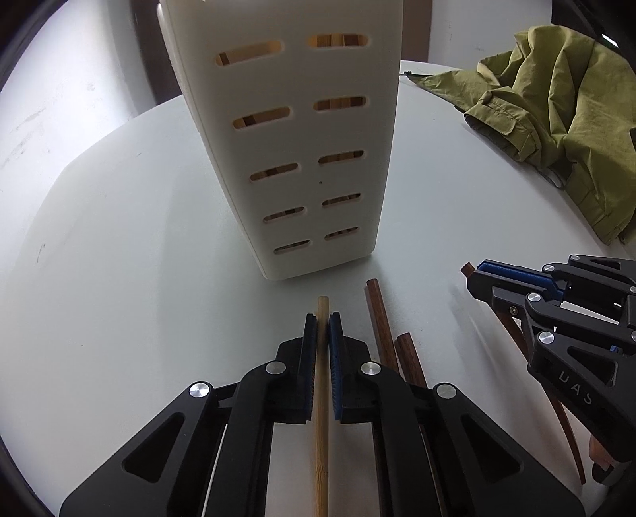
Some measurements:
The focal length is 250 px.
Query: Please tell me the depth of the point at (273,239) as seen from the camera. (in cm) Leave out the unit.
Result: 11.7
Query: What's the z-distance of the point at (251,176) from the camera? (in cm) Leave out the unit.
Result: 8.6
Query: Tell me if the point at (139,370) is farther away than the point at (152,244).
Result: No
